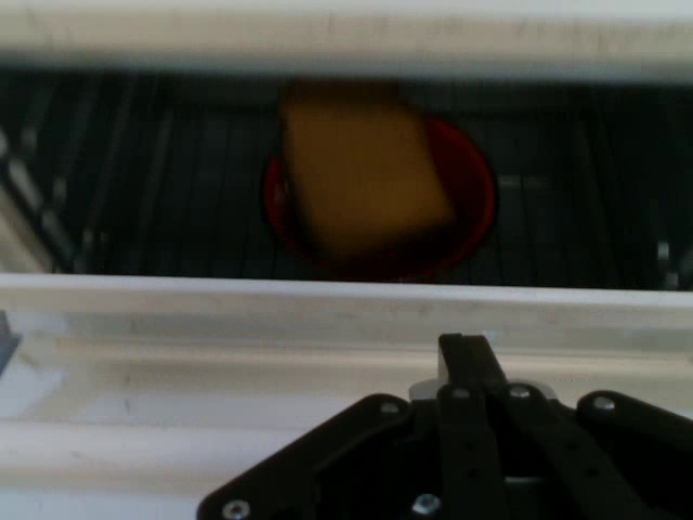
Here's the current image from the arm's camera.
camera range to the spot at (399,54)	22.2 centimeters
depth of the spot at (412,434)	13.1 centimeters
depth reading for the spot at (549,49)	21.8 centimeters
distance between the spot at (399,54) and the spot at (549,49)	5.0 centimeters
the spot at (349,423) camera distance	12.6 centimeters
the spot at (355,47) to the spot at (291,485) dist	15.6 centimeters
